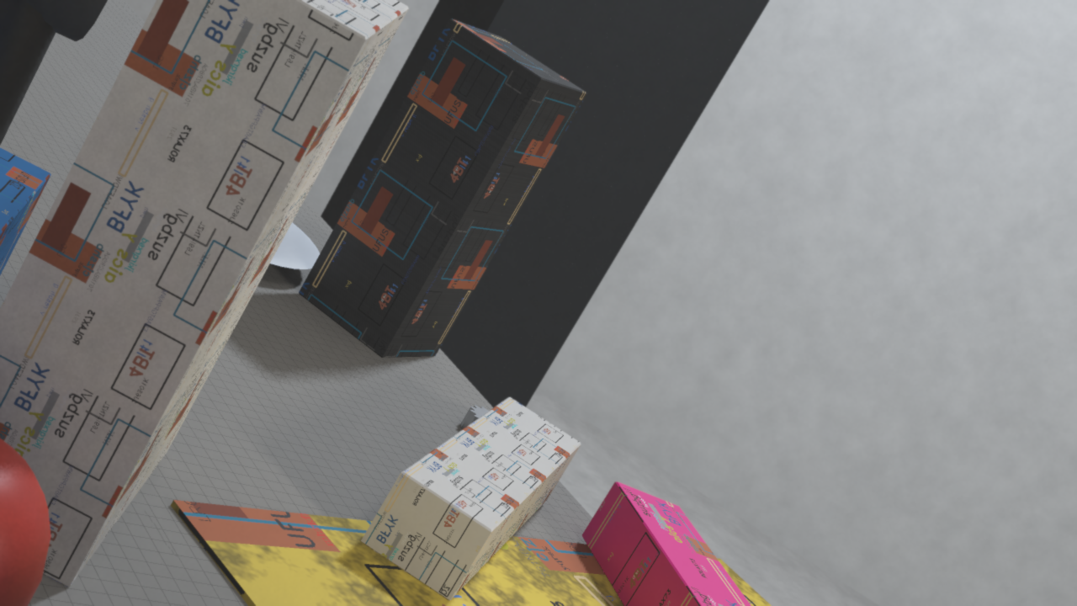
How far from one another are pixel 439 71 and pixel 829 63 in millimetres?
2374

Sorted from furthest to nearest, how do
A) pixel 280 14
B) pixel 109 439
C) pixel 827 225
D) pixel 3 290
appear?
pixel 827 225 → pixel 3 290 → pixel 109 439 → pixel 280 14

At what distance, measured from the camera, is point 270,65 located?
543mm

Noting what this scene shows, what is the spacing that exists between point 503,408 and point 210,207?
0.369 meters

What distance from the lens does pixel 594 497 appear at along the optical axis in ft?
9.965

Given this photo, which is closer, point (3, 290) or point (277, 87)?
point (277, 87)

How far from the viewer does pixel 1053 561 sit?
329.8cm

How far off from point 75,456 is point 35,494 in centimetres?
8.0

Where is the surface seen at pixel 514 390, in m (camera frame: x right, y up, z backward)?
(-0.034, -0.126, -2.378)

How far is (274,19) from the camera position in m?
0.539

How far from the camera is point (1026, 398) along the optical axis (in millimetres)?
3266

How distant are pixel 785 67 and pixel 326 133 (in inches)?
108.87

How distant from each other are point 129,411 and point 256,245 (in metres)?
0.073

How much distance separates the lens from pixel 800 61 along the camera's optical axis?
3271 millimetres

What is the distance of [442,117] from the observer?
0.995 metres

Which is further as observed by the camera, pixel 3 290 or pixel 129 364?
pixel 3 290

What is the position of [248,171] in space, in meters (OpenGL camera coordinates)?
(-0.097, 0.044, -0.552)

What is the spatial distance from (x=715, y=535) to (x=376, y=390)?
2.343 meters

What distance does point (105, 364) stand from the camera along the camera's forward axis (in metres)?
0.569

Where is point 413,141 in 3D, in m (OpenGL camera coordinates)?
(-0.076, 0.098, -1.003)

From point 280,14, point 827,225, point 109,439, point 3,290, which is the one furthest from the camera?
point 827,225

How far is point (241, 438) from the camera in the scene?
0.790 meters
